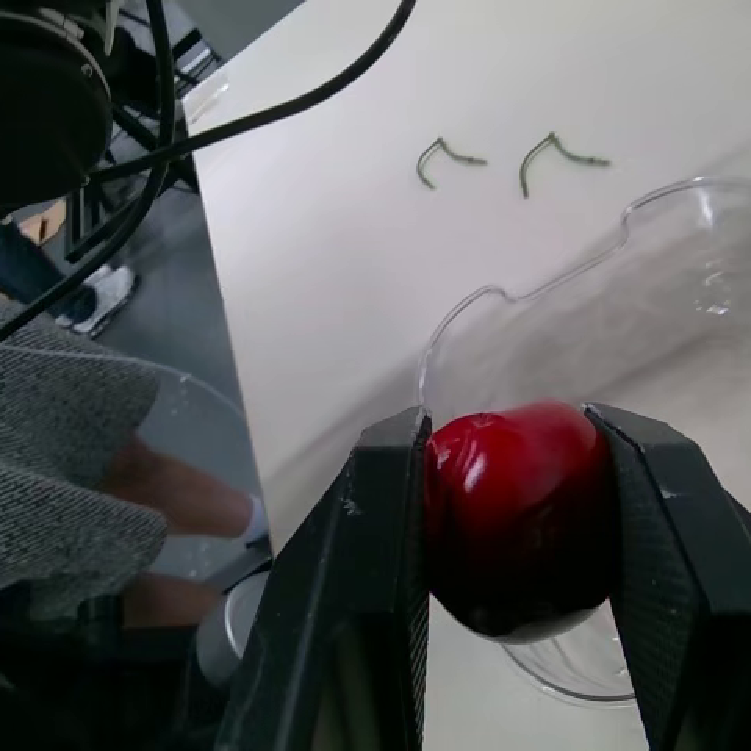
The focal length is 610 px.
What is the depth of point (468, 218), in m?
0.368
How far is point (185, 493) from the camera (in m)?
0.975
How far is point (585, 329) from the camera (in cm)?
29.5
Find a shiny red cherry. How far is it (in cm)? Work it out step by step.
Position in the image: (520, 488)
Endpoints: (521, 407), (521, 642)
Size in pixels = 642 − 407 = 235 px
Actual size ≈ 3.2 cm
Distance = focal length × actual size ÷ size in pixels = 610 × 3.2 ÷ 235 = 8.3 cm
